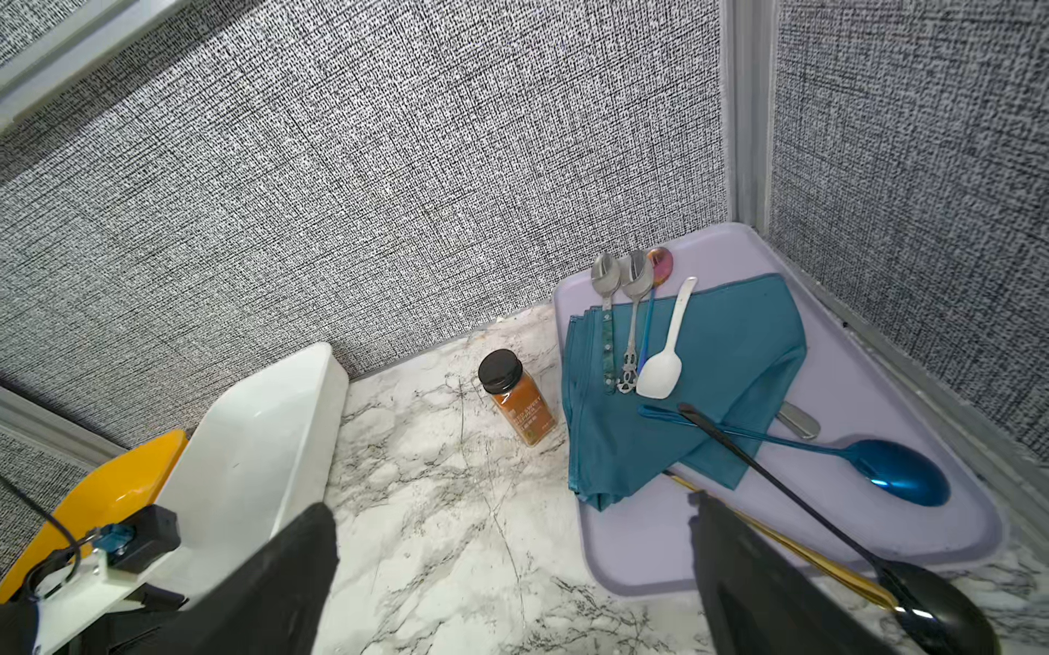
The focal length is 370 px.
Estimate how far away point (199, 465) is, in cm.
57.5
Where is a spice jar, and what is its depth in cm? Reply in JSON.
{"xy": [511, 387], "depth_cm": 35.6}
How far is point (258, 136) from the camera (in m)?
0.453
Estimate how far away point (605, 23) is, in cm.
40.8
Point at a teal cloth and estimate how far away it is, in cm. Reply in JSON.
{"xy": [741, 342], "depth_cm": 37.9}
